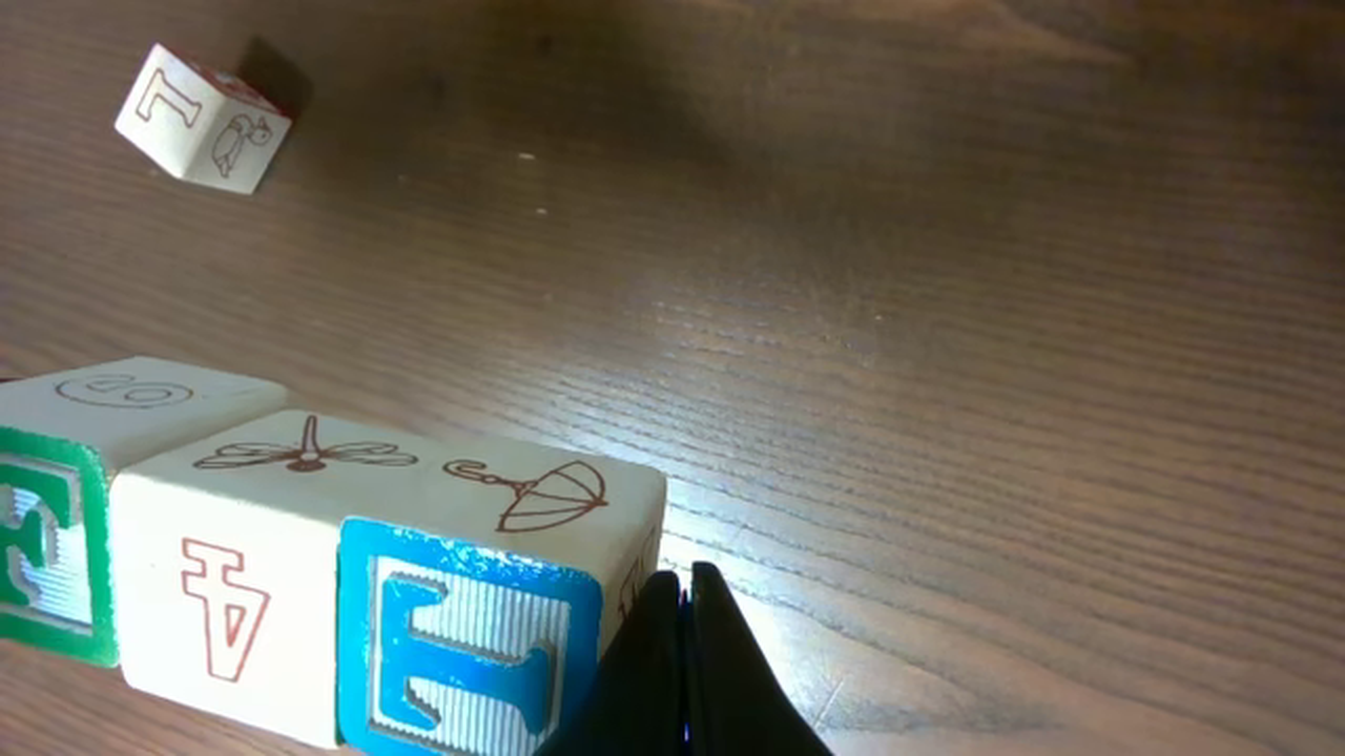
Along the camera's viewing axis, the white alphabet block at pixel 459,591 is 71 millimetres out.
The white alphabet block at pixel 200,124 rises 30 millimetres from the table.
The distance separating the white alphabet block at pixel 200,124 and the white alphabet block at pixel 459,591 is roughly 202 millimetres.
